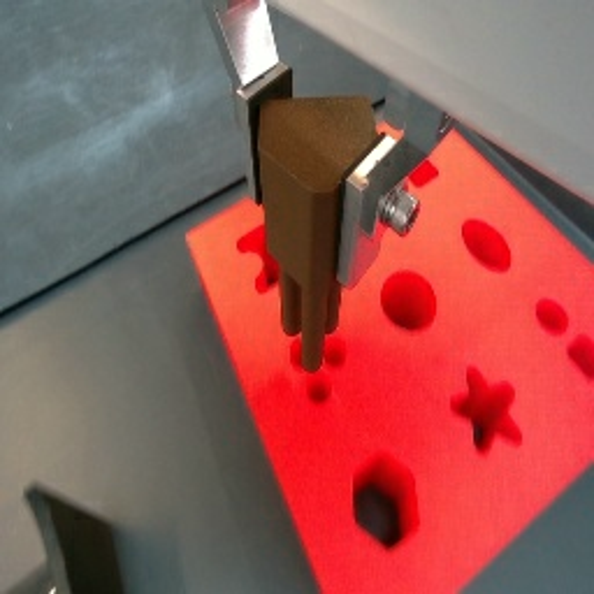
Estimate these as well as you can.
<question>What's the camera depth reading for pixel x=481, y=479? Tell me briefly.</question>
<answer>From the viewpoint of this photo, pixel x=481, y=479 is 7.3 inches away.</answer>
<question>Measure how much further back pixel x=502, y=182 is relative to pixel x=564, y=474. Tell me briefly.</question>
<answer>In this image, pixel x=502, y=182 is behind pixel x=564, y=474 by roughly 3.6 inches.</answer>
<question>Is pixel x=112, y=82 nearer the camera than pixel x=161, y=493 is? (Y/N)</question>
<answer>N</answer>
<question>Pixel x=161, y=493 to pixel x=270, y=337, how far? Tell me briefly.</question>
<answer>The 3D distance between pixel x=161, y=493 and pixel x=270, y=337 comes to 4.3 inches.</answer>
<question>How far apart are pixel x=564, y=474 and pixel x=481, y=479 in real space, point to point? Tell me briefly.</question>
<answer>A straight line from pixel x=564, y=474 to pixel x=481, y=479 would be 1.7 inches long.</answer>
<question>Is pixel x=404, y=400 more than 20 inches from where the picture was taken? (Y/N)</question>
<answer>N</answer>
<question>What's the distance from my viewpoint to pixel x=270, y=337? Tell me briefly.</question>
<answer>Pixel x=270, y=337 sits 9.0 inches from the camera.</answer>
<question>Report the point-to-point distance between pixel x=112, y=82 and pixel x=502, y=182. Tell me briefly.</question>
<answer>The distance from pixel x=112, y=82 to pixel x=502, y=182 is 13.2 inches.</answer>
